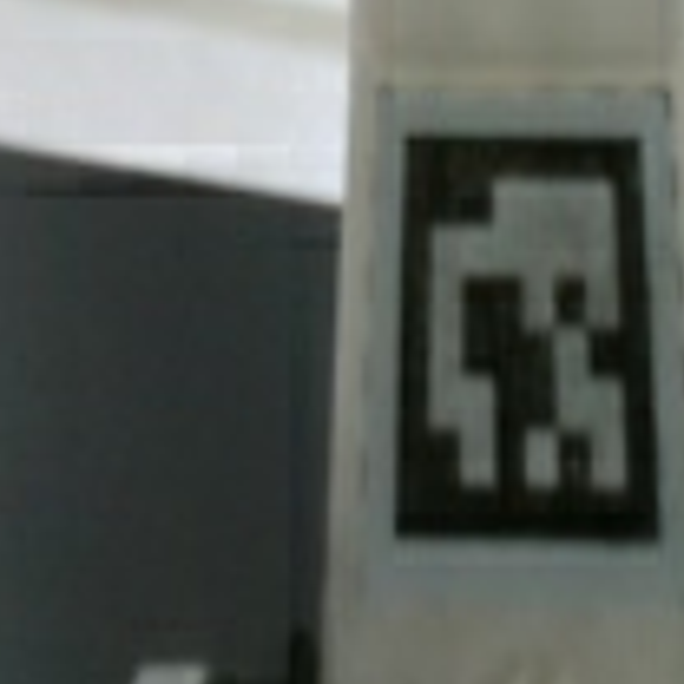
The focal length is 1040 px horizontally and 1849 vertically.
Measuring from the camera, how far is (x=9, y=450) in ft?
0.90

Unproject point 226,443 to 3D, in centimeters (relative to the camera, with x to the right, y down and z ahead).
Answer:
(-2.8, 1.4, 26.4)

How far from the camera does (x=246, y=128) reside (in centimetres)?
15.4

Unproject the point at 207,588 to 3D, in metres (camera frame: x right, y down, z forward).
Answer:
(-0.038, 0.039, 0.309)

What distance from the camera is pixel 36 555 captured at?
1.005 ft

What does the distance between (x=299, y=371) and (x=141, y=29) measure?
10.3cm

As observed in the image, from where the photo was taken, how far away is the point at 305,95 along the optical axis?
0.15 metres

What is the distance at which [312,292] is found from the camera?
8.97 inches

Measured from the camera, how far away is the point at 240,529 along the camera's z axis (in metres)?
0.29

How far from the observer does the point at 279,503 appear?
27.9 centimetres

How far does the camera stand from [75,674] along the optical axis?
0.35 metres

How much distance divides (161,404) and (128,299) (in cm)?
2.6

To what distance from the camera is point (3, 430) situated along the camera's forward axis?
0.27m

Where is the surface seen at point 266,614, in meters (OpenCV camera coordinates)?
(-0.022, 0.045, 0.314)
